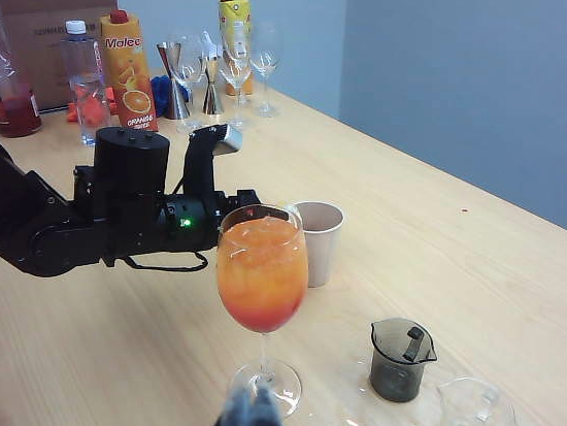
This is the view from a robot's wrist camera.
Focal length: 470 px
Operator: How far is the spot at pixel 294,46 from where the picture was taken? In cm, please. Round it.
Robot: 213 centimeters
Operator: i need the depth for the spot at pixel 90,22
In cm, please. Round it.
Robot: 104 centimeters
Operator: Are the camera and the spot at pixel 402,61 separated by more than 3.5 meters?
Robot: No
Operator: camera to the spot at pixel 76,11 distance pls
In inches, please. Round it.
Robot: 40 inches
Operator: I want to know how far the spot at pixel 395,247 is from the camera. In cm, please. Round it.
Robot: 68 centimeters
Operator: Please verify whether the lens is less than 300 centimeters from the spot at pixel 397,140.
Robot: Yes
